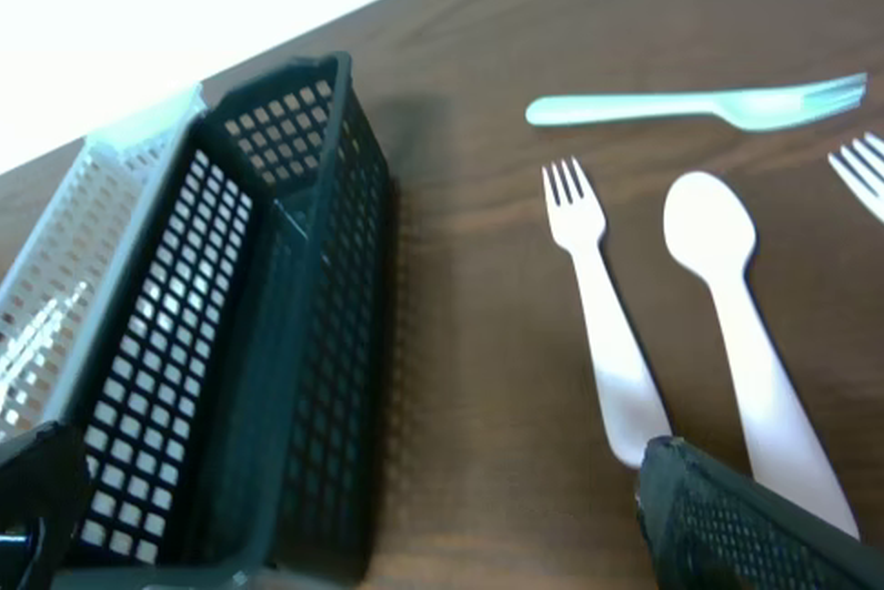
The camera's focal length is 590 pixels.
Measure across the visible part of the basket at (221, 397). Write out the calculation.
True span ≈ 14.6 cm
Opposite edges: (88, 318), (380, 325)
Span in pixels = √((380 − 88)² + (325 − 318)²) = 292 px
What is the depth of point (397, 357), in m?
0.304
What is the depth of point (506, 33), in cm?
43.8
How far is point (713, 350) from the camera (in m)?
0.231
